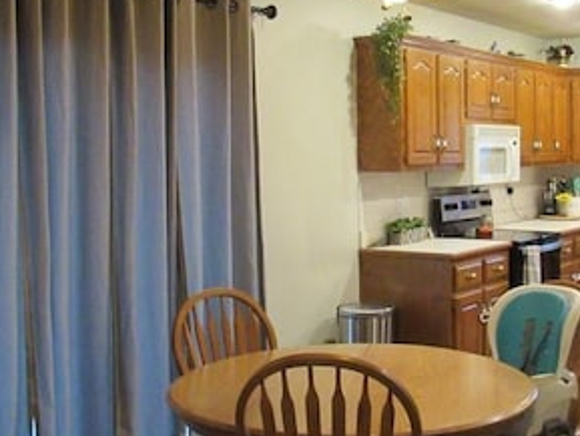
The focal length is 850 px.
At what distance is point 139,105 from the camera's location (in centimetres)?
367

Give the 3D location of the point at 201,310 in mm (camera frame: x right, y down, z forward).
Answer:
(-376, 402, 3775)

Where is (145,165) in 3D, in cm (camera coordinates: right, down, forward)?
(-60, -22, 370)

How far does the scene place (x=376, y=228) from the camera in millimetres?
5154

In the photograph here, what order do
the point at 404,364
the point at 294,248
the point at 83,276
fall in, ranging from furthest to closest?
the point at 294,248, the point at 83,276, the point at 404,364

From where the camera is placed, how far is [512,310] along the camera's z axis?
10.2 feet

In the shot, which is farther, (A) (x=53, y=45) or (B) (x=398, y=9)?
(B) (x=398, y=9)

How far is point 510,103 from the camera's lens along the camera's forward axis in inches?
232

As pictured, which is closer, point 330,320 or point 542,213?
point 330,320

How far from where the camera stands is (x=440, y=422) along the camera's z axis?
7.36ft

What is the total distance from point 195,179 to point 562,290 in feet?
5.51

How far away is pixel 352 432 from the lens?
2243mm

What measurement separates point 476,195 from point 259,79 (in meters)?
2.25

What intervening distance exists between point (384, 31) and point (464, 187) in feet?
5.35

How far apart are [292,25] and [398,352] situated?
211 centimetres

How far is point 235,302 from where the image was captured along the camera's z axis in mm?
3673

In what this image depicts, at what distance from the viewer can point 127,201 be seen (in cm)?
358

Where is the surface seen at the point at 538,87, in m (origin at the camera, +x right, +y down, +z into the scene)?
(1.89, -1.00, 6.29)

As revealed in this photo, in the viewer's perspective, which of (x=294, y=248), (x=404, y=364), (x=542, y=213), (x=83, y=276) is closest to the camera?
(x=404, y=364)

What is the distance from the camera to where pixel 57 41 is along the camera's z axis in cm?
334

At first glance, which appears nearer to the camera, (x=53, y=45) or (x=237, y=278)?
(x=53, y=45)

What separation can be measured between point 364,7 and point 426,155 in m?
0.96

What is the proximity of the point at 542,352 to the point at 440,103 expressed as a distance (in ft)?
7.87
